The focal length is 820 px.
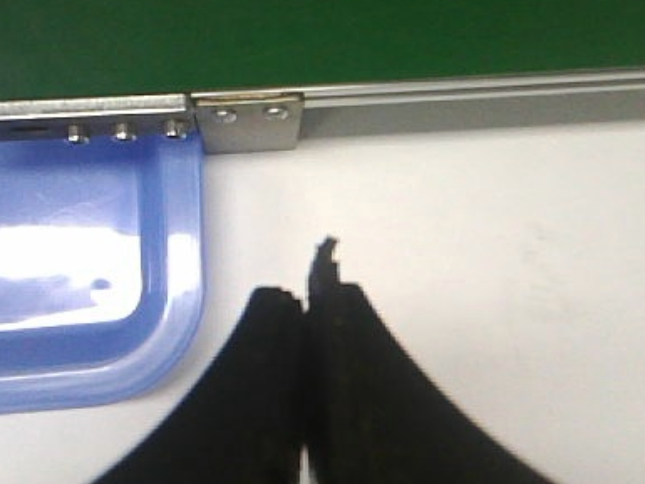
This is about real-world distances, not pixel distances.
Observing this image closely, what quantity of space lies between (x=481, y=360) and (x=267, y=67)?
133mm

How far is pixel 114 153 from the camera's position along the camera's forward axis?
29.8 cm

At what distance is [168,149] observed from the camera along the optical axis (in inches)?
10.98

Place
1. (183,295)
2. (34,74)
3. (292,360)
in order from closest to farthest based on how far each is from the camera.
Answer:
(292,360) → (34,74) → (183,295)

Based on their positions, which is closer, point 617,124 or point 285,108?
point 285,108

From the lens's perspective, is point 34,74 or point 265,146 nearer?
point 34,74

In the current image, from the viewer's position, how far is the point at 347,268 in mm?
301

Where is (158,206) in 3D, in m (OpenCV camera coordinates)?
(-0.057, -0.012, 0.283)

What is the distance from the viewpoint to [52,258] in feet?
0.959

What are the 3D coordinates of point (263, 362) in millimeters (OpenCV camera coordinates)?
(-7, 14, 97)

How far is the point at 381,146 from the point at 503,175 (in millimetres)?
47

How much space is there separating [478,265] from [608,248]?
0.162 feet

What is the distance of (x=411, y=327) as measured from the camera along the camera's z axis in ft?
0.984

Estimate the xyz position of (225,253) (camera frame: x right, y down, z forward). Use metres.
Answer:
(-0.035, 0.004, 0.297)

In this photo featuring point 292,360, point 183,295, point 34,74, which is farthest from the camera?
point 183,295

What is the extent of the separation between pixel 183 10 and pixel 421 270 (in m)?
0.127

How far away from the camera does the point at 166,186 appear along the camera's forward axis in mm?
279

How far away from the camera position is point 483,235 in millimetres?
306

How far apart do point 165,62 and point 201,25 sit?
0.63 inches

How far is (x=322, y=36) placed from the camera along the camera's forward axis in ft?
0.800

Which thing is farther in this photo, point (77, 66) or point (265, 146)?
point (265, 146)

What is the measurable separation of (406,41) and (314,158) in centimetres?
7.1

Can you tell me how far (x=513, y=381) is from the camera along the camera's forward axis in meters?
0.301
